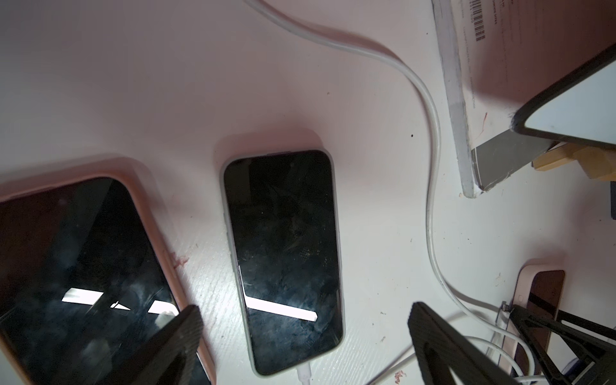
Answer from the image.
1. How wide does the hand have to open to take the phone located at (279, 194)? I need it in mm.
About 72 mm.
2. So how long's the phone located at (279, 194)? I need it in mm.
About 145 mm.
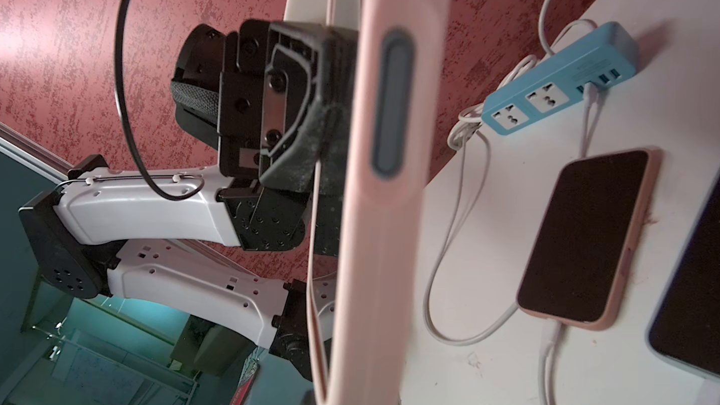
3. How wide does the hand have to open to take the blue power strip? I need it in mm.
About 56 mm.
